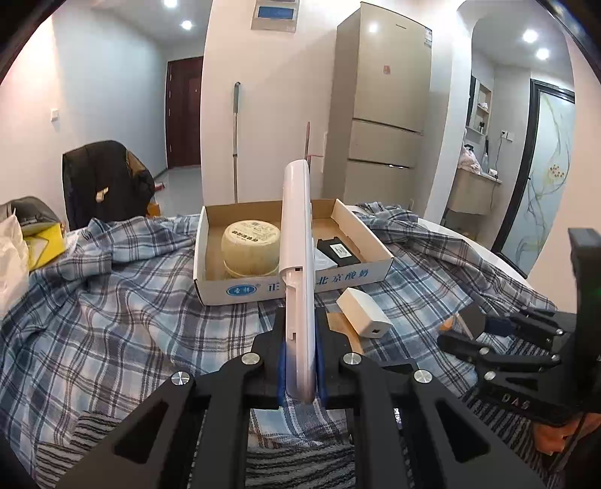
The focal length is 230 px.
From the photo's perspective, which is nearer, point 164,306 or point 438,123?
point 164,306

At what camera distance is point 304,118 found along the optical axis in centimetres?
147.0

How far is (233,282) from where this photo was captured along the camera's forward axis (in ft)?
0.74

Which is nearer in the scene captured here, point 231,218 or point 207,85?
point 231,218

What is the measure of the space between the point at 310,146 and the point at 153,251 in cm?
155.0

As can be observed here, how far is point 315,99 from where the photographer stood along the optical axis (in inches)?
55.23

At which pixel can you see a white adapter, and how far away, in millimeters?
(364, 312), 202 millimeters

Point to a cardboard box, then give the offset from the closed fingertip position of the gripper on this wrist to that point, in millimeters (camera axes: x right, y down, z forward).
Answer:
(263, 292), offset (-39, 6, 114)

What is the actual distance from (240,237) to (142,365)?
16.8 cm

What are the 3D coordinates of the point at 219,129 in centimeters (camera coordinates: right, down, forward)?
(-57.5, -88.2, 139.8)

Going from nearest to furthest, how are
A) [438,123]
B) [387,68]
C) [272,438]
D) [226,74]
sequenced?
[272,438]
[387,68]
[226,74]
[438,123]

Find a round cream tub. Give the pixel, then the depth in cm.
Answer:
(251, 248), 23.7 cm

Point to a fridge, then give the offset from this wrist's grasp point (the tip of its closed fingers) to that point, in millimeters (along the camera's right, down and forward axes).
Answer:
(383,113), offset (485, -850, 968)

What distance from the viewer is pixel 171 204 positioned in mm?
2279

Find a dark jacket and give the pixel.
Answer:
(105, 181)

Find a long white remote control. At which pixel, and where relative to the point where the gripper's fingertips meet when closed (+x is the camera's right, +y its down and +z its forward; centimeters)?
(297, 233), offset (-0.1, -4.5, -1.7)

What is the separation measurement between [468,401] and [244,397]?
192mm

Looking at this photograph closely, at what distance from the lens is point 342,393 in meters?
0.07

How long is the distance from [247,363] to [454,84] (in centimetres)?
196.7

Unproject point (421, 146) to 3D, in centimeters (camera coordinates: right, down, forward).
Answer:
(79.7, -70.2, 124.7)

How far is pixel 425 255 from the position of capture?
1.168ft

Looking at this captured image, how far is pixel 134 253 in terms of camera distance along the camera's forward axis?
0.28m

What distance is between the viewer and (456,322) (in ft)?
0.49
